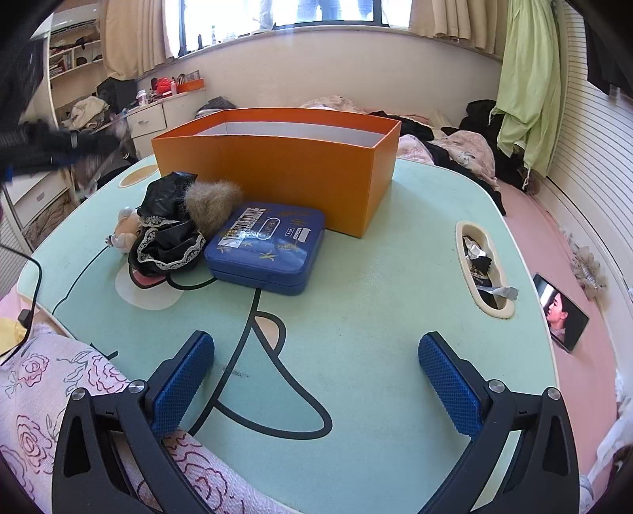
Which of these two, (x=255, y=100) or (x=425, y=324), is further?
(x=255, y=100)

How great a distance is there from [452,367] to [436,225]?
146 mm

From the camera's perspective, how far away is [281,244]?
0.140m

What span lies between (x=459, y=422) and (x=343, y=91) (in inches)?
55.63

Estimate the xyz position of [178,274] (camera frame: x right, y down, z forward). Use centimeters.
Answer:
(-9.5, 0.4, 15.3)

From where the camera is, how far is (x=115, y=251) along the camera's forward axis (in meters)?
0.173

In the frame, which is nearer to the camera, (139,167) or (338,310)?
(338,310)

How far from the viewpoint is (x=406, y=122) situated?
2.355 ft

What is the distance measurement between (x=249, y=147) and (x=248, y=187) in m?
0.035

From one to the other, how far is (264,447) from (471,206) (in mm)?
270

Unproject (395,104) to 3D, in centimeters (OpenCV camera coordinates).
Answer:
(42.3, -86.3, 103.2)

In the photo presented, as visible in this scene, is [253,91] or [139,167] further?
[253,91]

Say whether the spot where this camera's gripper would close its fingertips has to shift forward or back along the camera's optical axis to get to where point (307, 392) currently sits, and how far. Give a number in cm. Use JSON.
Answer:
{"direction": "back", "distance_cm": 2.9}

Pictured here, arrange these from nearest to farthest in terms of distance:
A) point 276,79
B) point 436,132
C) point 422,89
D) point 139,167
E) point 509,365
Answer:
point 509,365, point 139,167, point 436,132, point 422,89, point 276,79

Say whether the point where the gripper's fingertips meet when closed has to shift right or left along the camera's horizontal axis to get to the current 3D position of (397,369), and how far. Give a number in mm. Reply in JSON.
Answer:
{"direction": "right", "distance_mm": 39}

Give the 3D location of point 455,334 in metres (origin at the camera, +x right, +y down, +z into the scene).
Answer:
(0.078, 0.037, 0.118)

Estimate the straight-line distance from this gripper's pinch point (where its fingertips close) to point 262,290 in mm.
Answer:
42

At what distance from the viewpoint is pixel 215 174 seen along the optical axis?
0.185 metres

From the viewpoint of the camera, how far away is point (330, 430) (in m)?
0.088

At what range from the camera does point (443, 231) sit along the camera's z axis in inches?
7.25

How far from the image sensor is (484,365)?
0.334ft

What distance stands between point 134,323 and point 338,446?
136 millimetres

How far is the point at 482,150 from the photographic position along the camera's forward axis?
65.4 centimetres

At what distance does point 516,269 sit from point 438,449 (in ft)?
0.506

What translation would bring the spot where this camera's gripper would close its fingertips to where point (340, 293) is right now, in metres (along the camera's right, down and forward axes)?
(0.013, -0.022, 0.012)

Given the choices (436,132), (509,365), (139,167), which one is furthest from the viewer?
(436,132)

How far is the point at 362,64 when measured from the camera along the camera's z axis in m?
0.922
